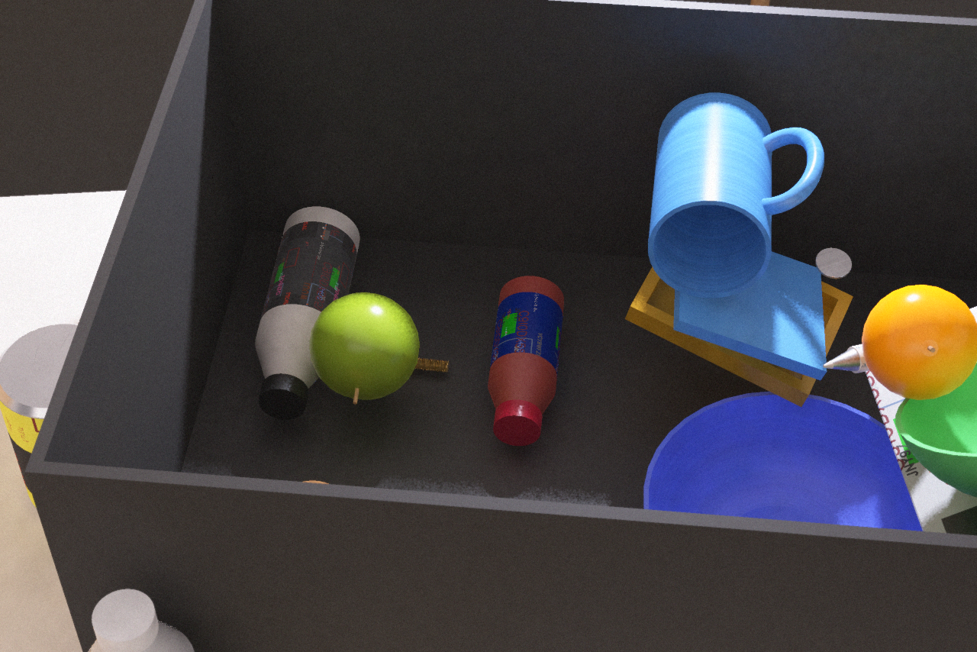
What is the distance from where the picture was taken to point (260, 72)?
1119mm

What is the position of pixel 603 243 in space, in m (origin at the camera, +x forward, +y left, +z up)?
(1.202, -0.081, 0.058)

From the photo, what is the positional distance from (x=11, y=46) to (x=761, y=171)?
213.5cm

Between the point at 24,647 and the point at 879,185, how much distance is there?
0.619 meters

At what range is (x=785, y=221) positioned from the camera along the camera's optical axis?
1.169 meters

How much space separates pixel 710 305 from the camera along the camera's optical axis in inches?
40.09

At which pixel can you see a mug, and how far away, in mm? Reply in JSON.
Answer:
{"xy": [726, 172], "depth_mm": 992}

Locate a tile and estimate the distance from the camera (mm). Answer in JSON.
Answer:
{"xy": [765, 317], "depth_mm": 1028}

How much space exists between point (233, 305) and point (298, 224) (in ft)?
0.243

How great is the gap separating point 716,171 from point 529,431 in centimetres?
20.5

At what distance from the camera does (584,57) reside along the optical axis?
108.4 cm

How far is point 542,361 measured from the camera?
1.087m

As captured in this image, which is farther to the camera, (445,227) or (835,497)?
(445,227)

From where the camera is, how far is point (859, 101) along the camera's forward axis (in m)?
1.087

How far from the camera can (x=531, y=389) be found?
107.5 centimetres

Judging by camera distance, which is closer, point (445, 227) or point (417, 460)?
point (417, 460)

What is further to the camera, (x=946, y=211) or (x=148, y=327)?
(x=946, y=211)

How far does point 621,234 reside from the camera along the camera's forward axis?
1.194 metres

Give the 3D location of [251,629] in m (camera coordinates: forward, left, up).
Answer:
(0.884, 0.123, -0.157)
